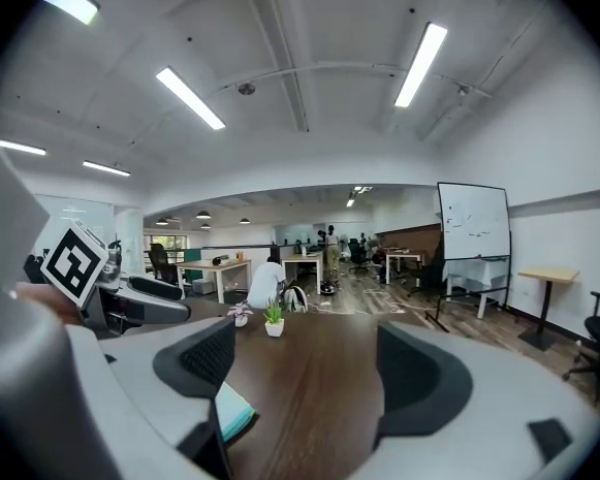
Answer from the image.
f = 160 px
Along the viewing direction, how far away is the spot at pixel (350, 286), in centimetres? It's 327 cm away.
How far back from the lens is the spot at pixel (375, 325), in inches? Depth: 19 in.
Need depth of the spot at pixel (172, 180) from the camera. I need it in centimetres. Roughly 344 cm.
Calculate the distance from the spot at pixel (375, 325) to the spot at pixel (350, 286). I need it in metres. Roughly 3.01 m in a straight line.
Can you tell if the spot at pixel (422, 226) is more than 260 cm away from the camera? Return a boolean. True
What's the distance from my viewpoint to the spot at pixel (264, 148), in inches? Maybe 116 in.
